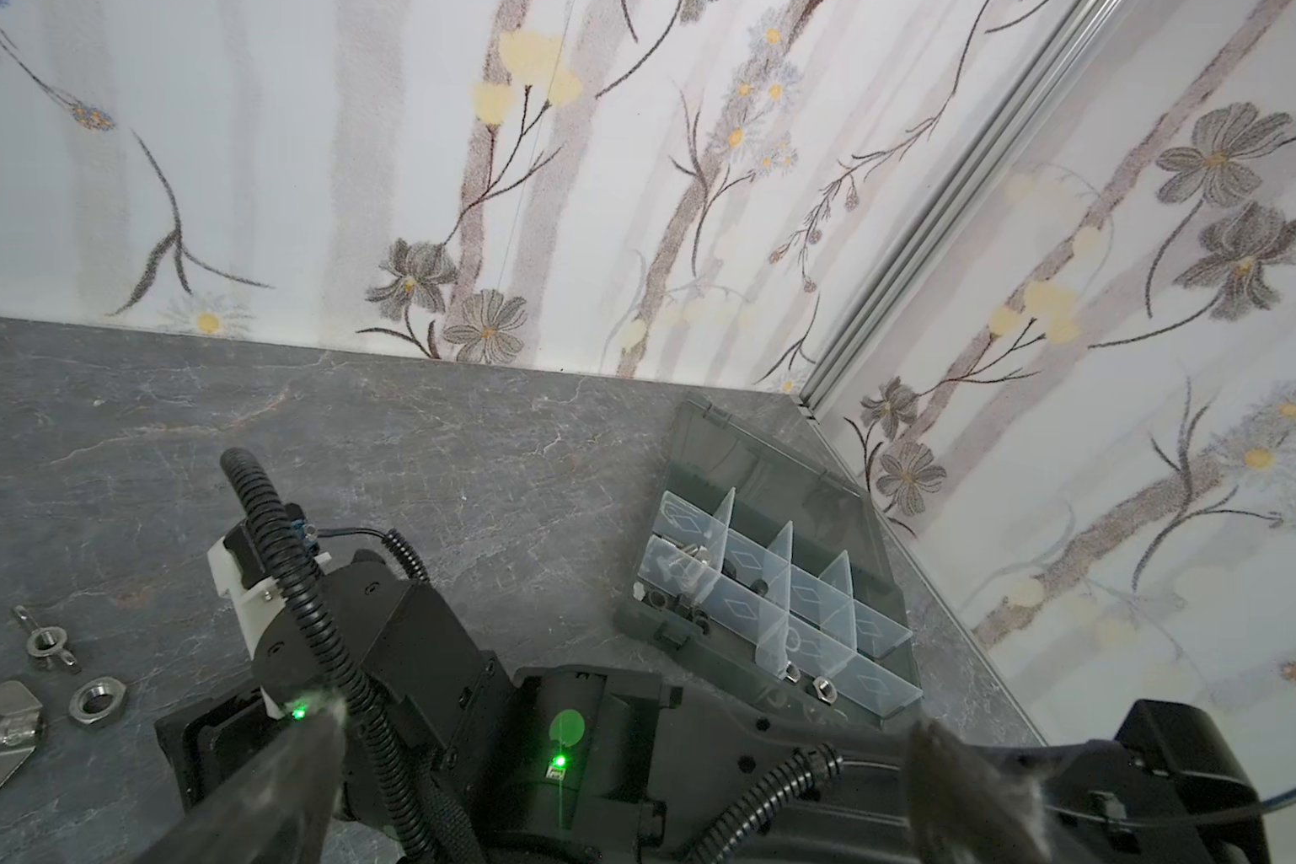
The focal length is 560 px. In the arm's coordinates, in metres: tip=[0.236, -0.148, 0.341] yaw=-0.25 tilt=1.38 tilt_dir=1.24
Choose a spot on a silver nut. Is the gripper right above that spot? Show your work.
Silver nut: pixel (99, 697)
Spot straight below the gripper: below the picture
Error right in the picture ≈ -0.189 m
Error up in the picture ≈ 0.127 m
Picture right, in the arm's axes = (cos(yaw), sin(yaw)) = (cos(-0.25), sin(-0.25)) = (0.969, -0.247)
Picture up, in the arm's axes = (-sin(yaw), cos(yaw)) = (0.247, 0.969)
Move = error right × picture right + error up × picture up = -0.189 × (0.969, -0.247) + 0.127 × (0.247, 0.969) = (-0.152, 0.170) m
New position = tip + move = (0.236, -0.148) + (-0.152, 0.170) = (0.084, 0.022) m
Length of the move = √((-0.152)² + 0.170²) = 0.228 m
Lined up (within 0.02 m)? 0.228 ≥ 0.02, so no
